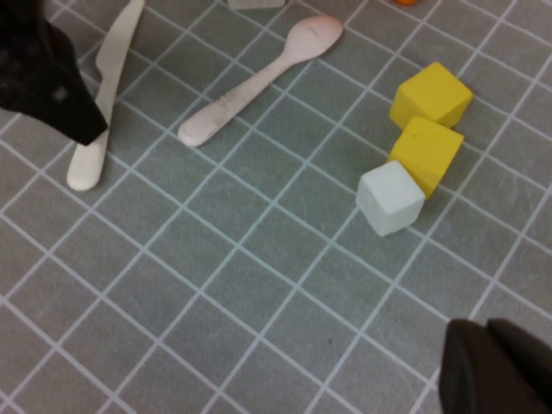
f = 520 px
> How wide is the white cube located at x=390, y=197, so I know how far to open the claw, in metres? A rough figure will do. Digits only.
0.04
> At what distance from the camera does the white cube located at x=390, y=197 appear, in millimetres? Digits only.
329
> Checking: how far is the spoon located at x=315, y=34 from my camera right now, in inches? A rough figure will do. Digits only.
16
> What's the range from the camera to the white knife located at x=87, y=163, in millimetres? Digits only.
370
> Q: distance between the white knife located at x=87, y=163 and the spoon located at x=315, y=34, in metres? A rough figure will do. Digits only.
0.20
